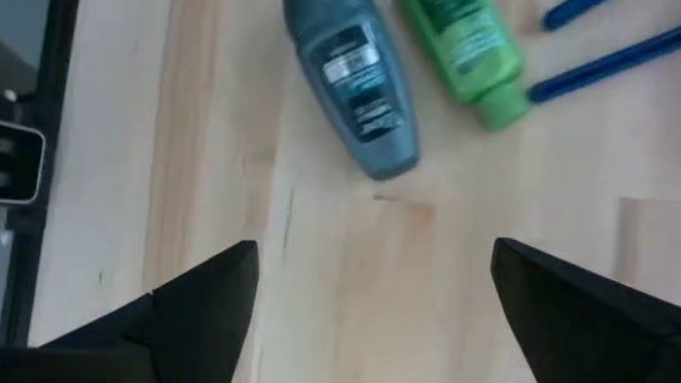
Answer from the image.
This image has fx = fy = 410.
Swiping the bright green tube away from the gripper: right or left, from the camera's view?

Right

Project the centers of the grey oval bottle near (351, 70) and the bright green tube onto the image's horizontal axis. Which end of the resulting interval, right or left, comes from the grey oval bottle near (351, 70)?

Left

